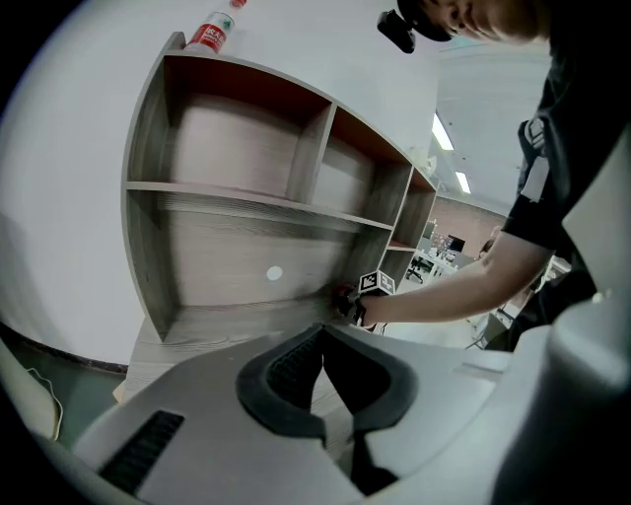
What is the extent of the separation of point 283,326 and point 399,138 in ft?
2.651

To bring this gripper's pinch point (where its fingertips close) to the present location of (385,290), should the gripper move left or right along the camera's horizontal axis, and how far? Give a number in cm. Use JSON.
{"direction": "right", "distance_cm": 17.1}

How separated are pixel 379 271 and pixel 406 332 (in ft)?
1.070

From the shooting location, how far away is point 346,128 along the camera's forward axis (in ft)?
0.980

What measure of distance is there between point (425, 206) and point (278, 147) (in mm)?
626

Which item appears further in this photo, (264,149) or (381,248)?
(381,248)

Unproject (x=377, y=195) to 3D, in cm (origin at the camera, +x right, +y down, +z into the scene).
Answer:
(21.3, -20.0, 49.3)

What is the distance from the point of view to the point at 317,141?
24.7 centimetres

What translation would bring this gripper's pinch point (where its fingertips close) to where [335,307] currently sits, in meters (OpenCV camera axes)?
(0.061, 0.158, 0.432)

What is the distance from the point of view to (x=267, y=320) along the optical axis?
1.351 feet

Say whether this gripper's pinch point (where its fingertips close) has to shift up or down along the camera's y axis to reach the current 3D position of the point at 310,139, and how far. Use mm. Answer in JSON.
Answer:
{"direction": "up", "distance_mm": 292}

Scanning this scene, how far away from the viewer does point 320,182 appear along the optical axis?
0.409m

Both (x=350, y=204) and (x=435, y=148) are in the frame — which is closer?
(x=350, y=204)

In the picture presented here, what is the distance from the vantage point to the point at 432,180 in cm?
51.7

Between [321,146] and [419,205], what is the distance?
22.45 inches

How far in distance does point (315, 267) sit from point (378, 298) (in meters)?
0.244

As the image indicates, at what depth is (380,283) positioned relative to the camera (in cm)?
37.7

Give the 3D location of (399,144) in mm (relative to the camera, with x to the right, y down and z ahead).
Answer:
(332, -434, 479)

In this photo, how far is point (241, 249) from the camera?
1.220ft

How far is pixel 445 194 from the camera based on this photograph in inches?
137.44

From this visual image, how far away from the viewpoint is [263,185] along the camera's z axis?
338mm

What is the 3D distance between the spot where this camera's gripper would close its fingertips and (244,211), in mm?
323

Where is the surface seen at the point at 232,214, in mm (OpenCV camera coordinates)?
(-204, -89, 321)

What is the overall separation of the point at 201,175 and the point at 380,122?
1.884 ft

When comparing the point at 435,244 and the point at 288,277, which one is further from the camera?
the point at 435,244

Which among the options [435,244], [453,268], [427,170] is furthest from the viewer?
[435,244]

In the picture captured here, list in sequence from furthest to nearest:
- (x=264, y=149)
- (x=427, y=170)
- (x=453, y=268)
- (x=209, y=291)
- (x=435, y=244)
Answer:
(x=435, y=244), (x=453, y=268), (x=427, y=170), (x=209, y=291), (x=264, y=149)
